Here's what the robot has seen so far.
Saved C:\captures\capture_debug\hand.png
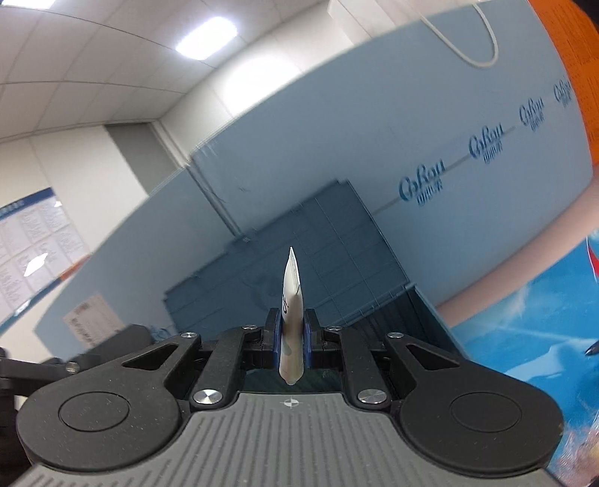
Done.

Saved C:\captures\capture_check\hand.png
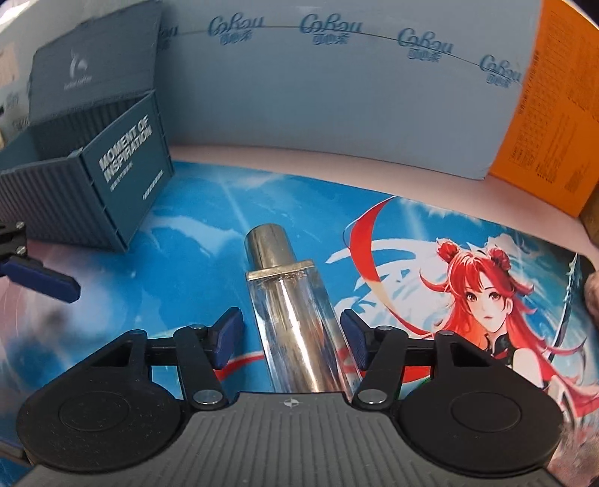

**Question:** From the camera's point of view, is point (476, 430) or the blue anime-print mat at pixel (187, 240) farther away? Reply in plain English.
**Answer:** The blue anime-print mat at pixel (187, 240) sits farther back.

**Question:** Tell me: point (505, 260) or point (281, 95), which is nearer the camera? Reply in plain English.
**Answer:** Point (505, 260) is closer.

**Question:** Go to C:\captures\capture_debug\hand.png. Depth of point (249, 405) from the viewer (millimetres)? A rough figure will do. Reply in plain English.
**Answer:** That's 55 mm.

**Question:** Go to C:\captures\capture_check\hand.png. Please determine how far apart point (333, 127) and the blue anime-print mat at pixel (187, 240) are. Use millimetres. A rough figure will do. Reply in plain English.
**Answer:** About 179 mm.

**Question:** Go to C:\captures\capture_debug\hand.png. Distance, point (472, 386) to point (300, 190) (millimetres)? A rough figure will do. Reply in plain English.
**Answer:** About 205 mm, straight-line.

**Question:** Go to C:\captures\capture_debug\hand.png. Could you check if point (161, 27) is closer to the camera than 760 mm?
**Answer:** No.

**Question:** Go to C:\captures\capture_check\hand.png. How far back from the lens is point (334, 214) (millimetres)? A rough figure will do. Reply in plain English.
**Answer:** It's about 226 mm away.

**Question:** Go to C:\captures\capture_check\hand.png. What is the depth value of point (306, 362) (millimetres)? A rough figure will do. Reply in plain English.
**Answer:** 95 mm, roughly.

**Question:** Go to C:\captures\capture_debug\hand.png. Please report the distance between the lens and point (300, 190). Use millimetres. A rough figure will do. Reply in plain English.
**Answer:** Somewhere near 236 mm.

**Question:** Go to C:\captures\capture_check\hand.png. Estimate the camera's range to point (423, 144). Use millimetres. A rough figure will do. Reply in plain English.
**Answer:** Depth: 258 mm.

